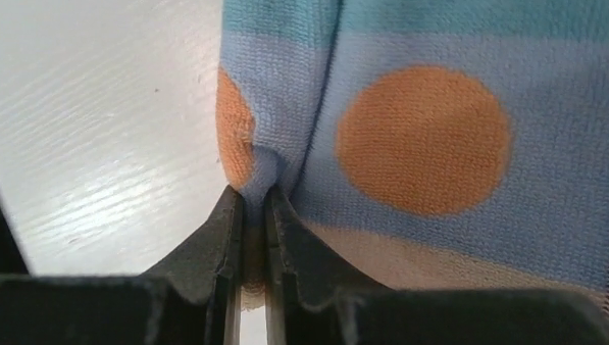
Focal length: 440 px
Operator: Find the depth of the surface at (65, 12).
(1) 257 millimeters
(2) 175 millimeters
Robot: (2)
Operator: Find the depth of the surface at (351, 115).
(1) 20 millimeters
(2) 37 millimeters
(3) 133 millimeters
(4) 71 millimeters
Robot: (3)
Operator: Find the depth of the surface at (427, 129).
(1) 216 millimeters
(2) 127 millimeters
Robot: (2)
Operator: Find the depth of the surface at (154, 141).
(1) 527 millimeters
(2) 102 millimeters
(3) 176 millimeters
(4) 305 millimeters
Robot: (3)
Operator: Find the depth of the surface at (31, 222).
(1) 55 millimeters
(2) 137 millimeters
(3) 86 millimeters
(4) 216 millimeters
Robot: (4)
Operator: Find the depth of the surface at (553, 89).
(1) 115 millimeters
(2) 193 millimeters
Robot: (1)
